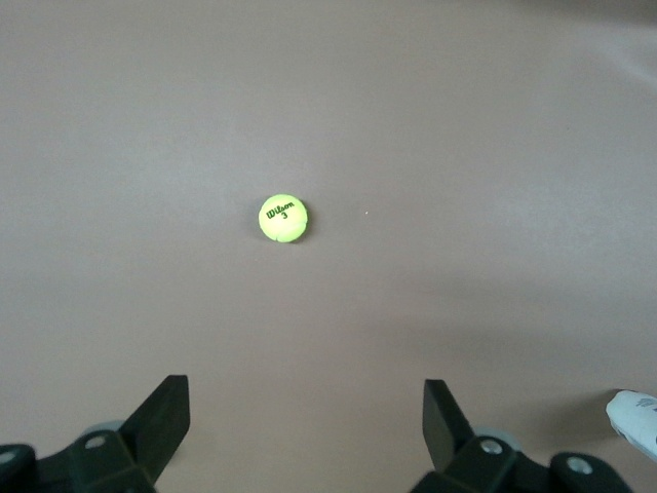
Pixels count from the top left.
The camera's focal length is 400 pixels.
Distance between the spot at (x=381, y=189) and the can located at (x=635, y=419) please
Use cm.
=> About 48.3 centimeters, straight-line.
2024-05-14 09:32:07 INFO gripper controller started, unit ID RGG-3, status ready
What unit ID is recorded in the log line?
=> RGG-3
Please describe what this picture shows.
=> A yellow-green tennis ball rests on a plain greyish surface, with black gripper fingers at the bottom edge and part of a white object at the lower right.
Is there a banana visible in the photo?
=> No, there is no banana visible.
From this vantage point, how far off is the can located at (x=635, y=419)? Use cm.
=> Roughly 55.2 centimeters from the viewpoint.
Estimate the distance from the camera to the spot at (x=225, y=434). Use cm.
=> The spot at (x=225, y=434) sits about 63.4 centimeters away.
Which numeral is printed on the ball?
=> The numeral 3
